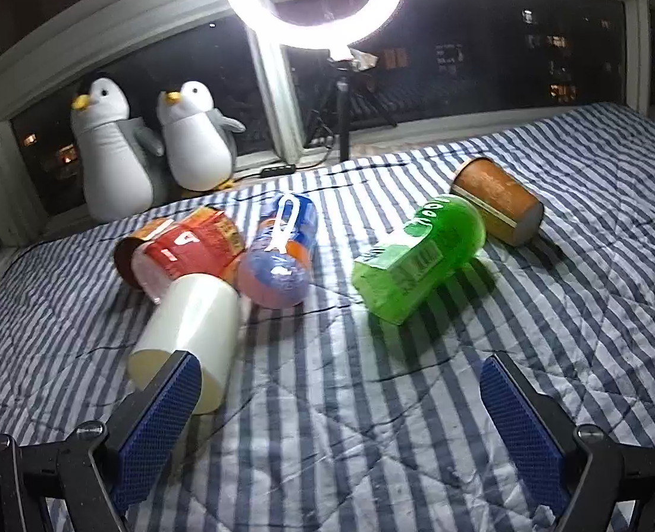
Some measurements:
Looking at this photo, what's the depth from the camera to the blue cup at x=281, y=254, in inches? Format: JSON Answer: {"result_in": 12.3}
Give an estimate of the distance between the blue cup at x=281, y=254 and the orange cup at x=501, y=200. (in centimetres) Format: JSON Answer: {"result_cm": 21.1}
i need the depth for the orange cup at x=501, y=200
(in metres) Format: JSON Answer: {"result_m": 0.318}
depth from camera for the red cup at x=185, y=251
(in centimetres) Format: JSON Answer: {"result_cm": 32.5}
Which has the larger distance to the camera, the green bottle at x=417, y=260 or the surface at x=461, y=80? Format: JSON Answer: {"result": "surface at x=461, y=80"}
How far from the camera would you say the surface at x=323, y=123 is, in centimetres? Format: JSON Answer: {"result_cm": 63.1}
